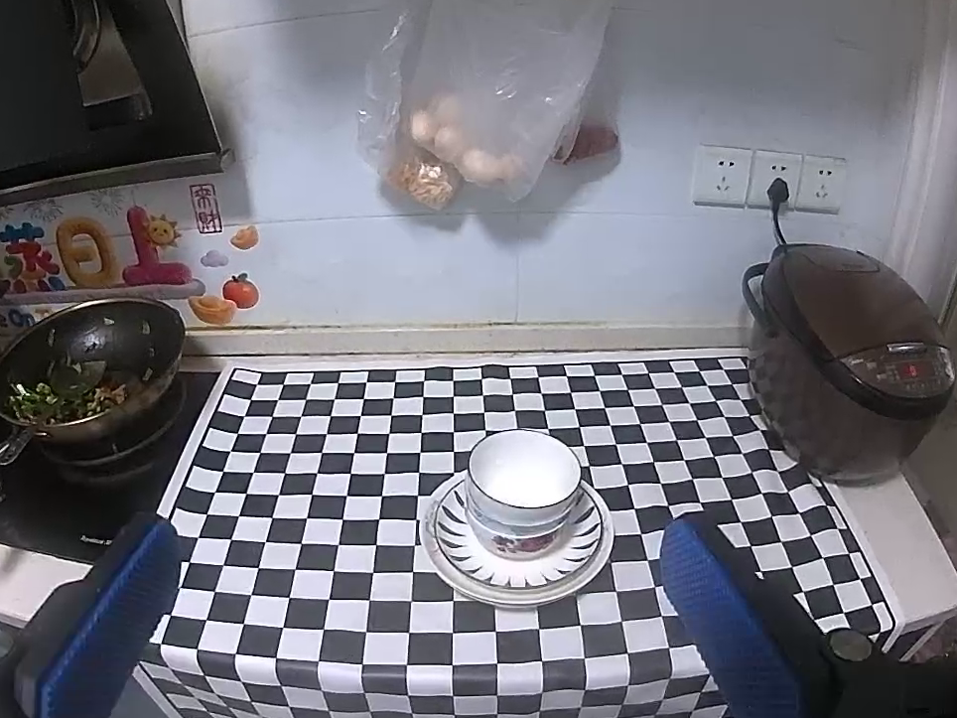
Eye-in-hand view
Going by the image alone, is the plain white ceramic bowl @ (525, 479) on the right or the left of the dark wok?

right

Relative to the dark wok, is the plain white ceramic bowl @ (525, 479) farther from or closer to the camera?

closer

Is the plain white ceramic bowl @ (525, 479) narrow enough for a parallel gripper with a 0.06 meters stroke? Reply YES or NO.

NO

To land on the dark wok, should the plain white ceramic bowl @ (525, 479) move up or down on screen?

up

